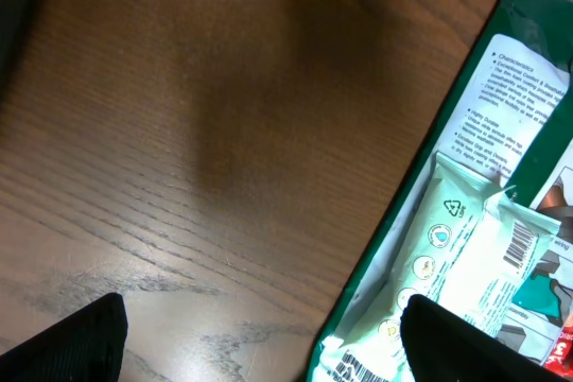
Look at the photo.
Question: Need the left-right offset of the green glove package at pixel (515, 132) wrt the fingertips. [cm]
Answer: right by 14.8cm

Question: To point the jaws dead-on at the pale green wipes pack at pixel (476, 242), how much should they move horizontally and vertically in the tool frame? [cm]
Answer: right by 11.7cm; down by 3.4cm

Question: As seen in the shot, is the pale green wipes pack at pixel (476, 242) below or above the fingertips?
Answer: above

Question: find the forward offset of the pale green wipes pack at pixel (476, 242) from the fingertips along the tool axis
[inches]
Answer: 3.3in

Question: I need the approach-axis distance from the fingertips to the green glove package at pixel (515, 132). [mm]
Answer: 122mm

